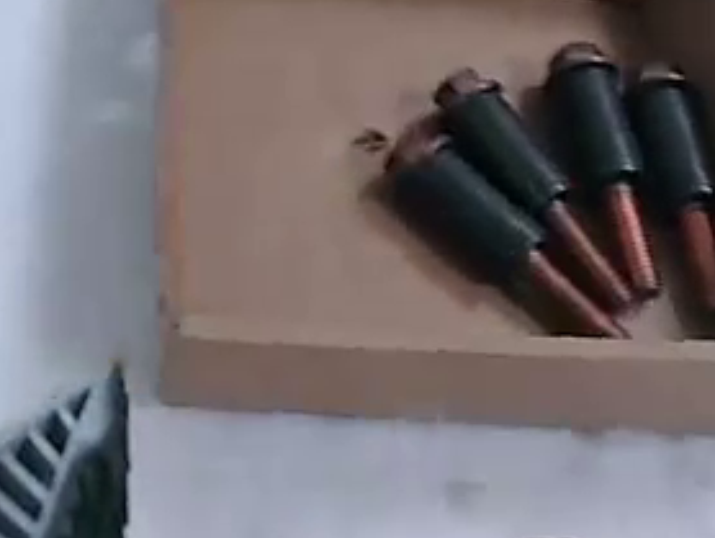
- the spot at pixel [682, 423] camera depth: 288 millimetres
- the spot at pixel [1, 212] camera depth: 289 millimetres
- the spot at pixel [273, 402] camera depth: 268 millimetres
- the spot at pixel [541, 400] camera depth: 269 millimetres
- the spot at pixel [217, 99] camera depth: 317 millimetres
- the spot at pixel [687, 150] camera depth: 316 millimetres
